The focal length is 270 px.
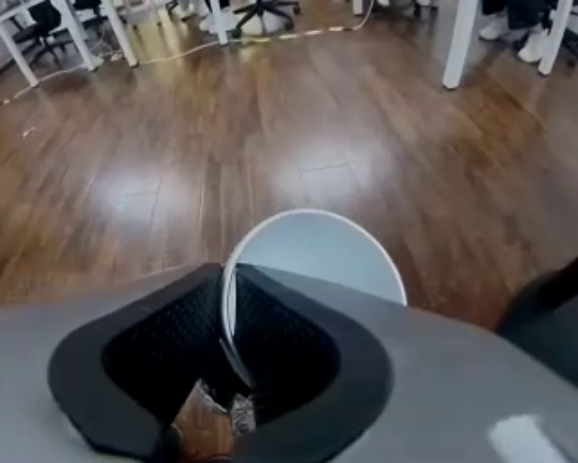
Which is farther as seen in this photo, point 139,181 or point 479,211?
point 139,181

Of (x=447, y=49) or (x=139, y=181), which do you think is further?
(x=447, y=49)

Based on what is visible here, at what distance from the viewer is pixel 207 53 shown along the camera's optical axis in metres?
1.36

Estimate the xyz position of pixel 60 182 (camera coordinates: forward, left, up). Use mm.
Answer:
(877, 937, 139)

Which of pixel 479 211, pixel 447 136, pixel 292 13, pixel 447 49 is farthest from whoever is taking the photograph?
pixel 292 13

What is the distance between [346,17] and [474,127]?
4.070 ft

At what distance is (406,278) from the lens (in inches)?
25.83

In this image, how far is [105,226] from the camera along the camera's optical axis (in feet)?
2.53

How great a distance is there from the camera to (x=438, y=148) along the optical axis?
2.743 ft

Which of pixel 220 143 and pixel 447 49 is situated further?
pixel 447 49

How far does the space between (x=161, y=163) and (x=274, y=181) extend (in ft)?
1.45

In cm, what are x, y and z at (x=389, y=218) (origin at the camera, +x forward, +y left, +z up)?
(73.3, -26.7, 2.5)

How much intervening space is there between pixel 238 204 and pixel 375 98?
69.6cm

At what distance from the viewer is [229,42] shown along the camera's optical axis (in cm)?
140.8

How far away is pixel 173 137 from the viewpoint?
3.178ft

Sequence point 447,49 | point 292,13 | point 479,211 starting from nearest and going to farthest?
1. point 479,211
2. point 447,49
3. point 292,13

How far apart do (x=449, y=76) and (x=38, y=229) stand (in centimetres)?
171.8

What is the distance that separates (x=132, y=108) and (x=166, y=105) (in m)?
0.20

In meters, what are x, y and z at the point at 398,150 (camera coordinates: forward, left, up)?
(0.845, -0.363, 0.243)

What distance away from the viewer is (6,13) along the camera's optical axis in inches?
32.32

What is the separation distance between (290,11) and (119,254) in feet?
6.53

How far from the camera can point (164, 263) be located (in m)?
0.71

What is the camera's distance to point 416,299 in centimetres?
62.9
